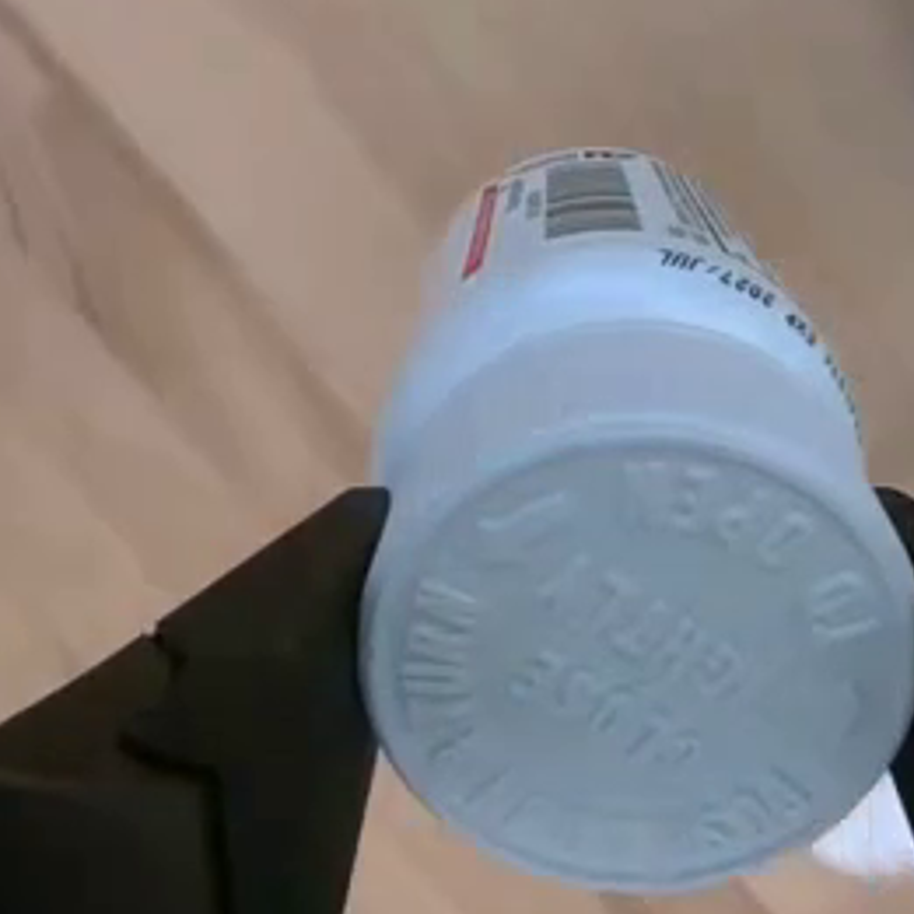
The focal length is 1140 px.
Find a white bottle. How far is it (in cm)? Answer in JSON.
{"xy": [646, 597], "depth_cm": 8.5}
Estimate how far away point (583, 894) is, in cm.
40.3
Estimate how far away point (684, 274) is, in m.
0.10
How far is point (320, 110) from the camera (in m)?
0.20
